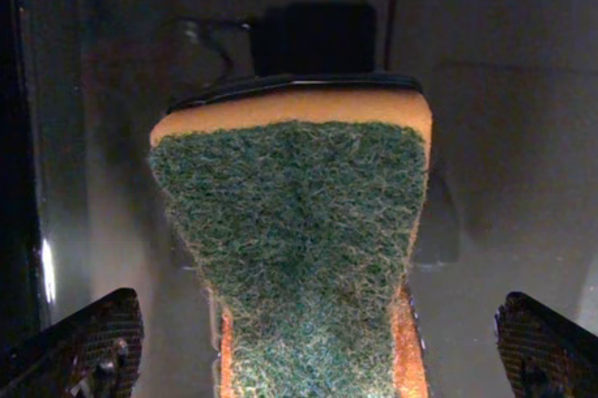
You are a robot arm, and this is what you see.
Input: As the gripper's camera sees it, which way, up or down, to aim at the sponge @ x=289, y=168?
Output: Needs to go up.
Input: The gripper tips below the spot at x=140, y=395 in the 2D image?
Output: No.
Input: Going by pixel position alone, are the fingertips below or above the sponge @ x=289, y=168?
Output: In the image, the fingertips are below the sponge @ x=289, y=168.
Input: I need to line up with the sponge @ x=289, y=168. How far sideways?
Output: Best guess: 0.4 cm left.
